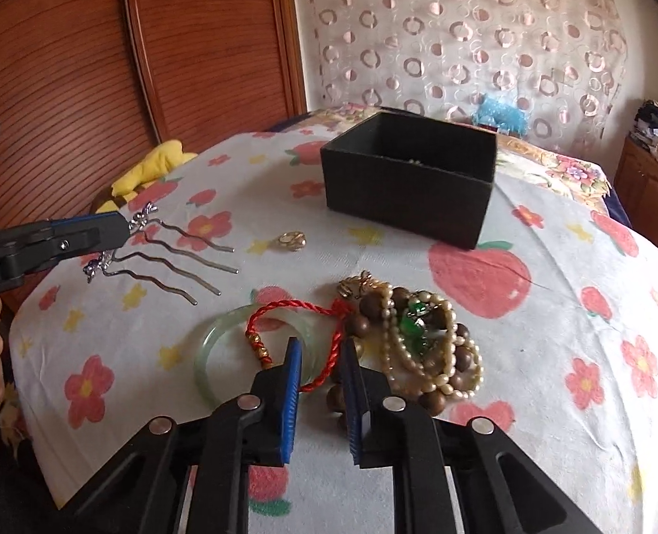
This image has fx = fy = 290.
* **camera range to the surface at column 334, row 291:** 18 cm
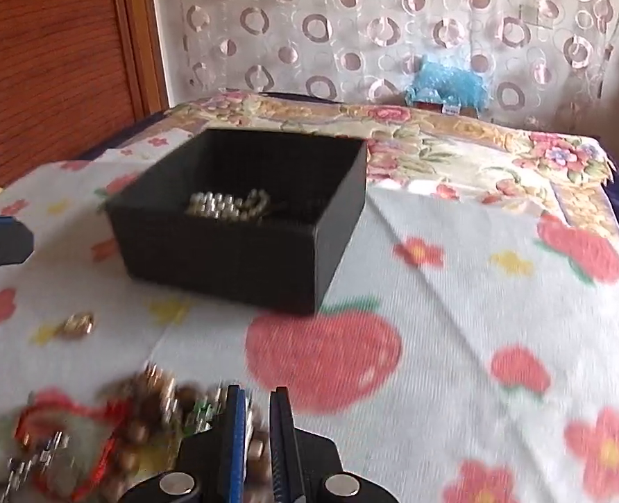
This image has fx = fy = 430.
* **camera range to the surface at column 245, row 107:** 137 cm
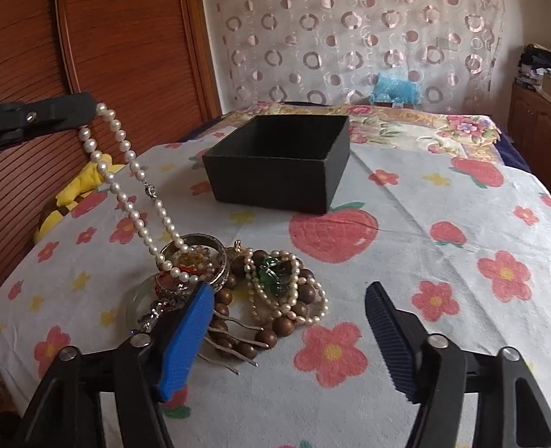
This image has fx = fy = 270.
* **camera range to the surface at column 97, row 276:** 23 cm
